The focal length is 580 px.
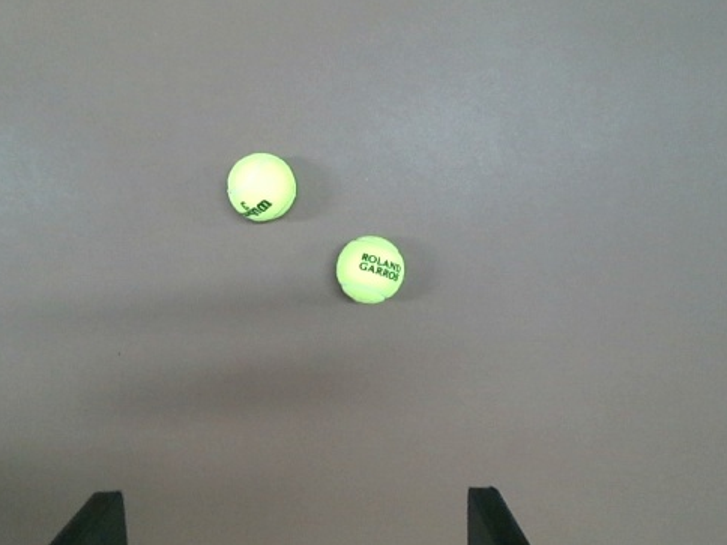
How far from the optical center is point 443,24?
23.59 inches

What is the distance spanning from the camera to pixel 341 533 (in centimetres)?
66.4

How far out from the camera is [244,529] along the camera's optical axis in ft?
2.18

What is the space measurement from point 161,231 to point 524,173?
1.289ft

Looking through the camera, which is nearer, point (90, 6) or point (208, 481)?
point (90, 6)

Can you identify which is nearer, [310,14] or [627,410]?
[310,14]

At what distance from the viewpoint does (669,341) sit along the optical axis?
634mm

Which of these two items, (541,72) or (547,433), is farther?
(547,433)

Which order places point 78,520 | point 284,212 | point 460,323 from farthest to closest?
point 460,323 > point 284,212 > point 78,520

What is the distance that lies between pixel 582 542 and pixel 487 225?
378mm

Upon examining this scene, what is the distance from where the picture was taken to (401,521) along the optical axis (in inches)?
26.04

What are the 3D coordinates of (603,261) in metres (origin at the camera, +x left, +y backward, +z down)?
(-0.252, -0.625, -0.011)

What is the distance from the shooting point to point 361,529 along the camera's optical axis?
663 mm

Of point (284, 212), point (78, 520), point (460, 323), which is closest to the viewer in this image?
point (78, 520)

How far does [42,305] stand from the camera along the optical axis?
0.64m

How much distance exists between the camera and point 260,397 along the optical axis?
0.65m

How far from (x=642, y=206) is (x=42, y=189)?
0.64 metres

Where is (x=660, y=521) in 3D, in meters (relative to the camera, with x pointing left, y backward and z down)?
(-0.333, -0.657, 0.281)

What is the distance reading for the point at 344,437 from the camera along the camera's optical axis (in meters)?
0.65

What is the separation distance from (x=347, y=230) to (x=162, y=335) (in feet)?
0.78

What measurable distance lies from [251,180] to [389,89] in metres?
0.17

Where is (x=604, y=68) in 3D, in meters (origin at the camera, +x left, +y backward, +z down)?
(-0.244, -0.603, -0.207)

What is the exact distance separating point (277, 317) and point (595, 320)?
0.34 m
